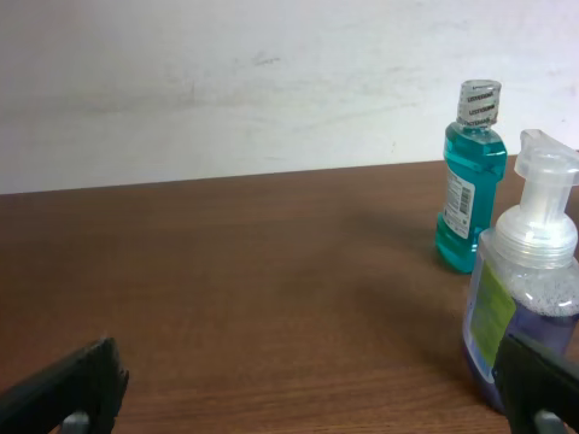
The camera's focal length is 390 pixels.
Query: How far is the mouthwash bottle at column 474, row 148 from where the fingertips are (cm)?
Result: 28.8
